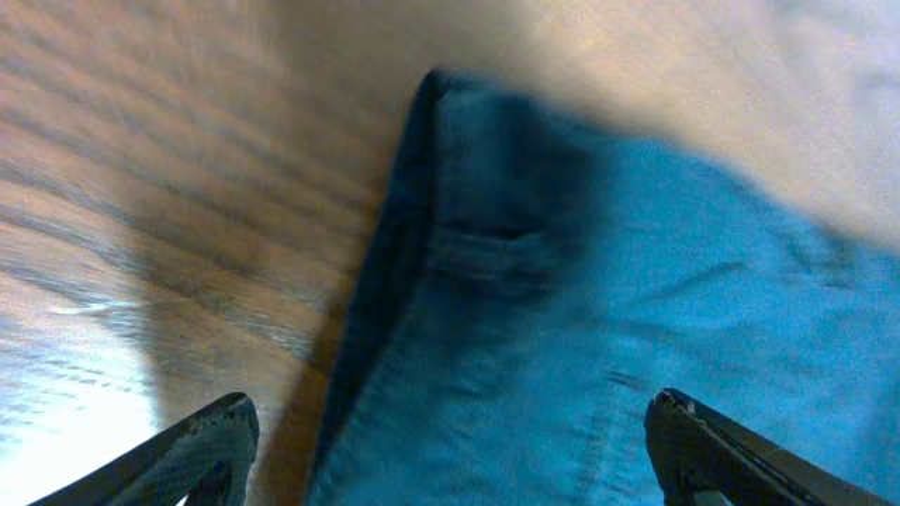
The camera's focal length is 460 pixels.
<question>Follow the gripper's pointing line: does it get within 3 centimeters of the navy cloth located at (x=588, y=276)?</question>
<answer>Nope.</answer>
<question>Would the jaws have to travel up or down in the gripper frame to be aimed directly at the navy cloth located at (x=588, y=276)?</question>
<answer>Down.</answer>
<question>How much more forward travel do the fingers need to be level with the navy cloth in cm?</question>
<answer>9.8 centimeters.</answer>
